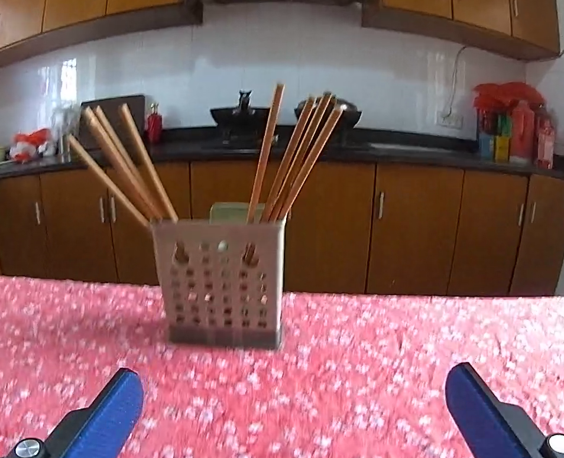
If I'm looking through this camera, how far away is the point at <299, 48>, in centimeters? 186.2 centimeters
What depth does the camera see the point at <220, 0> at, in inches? 68.5 inches
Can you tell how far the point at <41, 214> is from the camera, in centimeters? 148.5 centimeters
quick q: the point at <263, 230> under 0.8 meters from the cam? yes
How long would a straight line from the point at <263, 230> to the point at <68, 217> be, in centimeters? 150.8 centimeters
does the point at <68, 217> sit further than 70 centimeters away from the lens yes
